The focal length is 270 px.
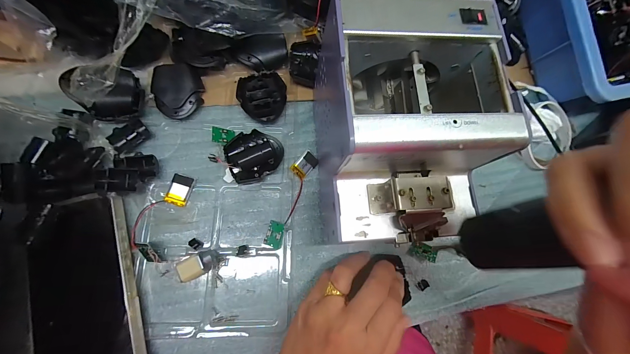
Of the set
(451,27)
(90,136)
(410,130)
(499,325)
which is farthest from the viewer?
(499,325)

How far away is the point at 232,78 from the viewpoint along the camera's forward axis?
316mm

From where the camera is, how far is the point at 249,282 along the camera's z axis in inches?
10.73

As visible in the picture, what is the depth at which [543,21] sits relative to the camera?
340mm

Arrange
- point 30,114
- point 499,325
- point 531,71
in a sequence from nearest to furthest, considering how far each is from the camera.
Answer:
point 30,114 < point 531,71 < point 499,325

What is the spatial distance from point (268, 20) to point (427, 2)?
0.171m

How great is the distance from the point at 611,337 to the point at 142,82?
0.455 m

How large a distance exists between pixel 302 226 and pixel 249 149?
100 millimetres

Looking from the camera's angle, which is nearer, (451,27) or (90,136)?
(451,27)

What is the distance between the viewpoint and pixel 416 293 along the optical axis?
11.24 inches

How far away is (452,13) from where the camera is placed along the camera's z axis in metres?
0.200

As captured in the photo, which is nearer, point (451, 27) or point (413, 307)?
point (451, 27)

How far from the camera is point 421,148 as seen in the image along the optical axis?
17.4 cm

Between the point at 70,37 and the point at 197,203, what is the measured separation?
0.213 m

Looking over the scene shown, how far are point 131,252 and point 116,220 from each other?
0.033 metres

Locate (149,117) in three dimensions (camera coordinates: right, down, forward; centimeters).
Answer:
(-18.1, -6.5, 29.5)

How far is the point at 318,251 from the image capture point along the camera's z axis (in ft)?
0.945

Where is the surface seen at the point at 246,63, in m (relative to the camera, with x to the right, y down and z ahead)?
(-0.079, -0.131, 0.310)

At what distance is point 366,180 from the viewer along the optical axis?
0.230m

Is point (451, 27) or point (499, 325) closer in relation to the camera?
point (451, 27)

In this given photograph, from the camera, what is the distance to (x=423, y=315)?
0.281 m

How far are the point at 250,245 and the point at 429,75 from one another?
242mm

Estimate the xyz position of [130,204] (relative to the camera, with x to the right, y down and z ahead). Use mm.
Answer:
(-184, 28, 268)
